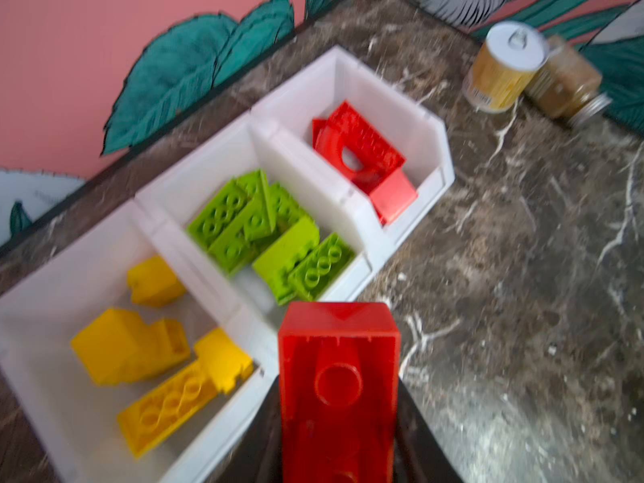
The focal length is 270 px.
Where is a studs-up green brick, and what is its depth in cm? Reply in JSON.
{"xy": [273, 265], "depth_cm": 23.2}
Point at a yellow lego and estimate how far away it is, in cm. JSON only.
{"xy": [155, 285], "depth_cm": 23.8}
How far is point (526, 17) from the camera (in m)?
0.429
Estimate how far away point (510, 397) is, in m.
0.250
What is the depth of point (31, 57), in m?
0.242
